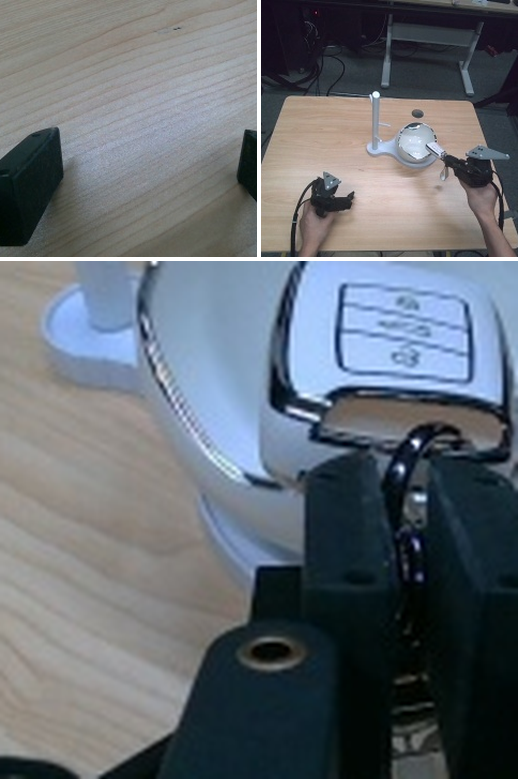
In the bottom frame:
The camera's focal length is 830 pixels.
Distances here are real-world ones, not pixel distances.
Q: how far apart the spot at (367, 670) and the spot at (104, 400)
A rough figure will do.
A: Around 27 centimetres
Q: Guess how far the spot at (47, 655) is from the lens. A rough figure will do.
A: Around 26 centimetres
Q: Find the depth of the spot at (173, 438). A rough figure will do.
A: Around 22 centimetres
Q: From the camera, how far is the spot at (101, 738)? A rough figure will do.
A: Around 24 centimetres
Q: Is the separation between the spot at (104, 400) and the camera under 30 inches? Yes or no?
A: Yes
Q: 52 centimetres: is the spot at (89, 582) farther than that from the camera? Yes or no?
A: No
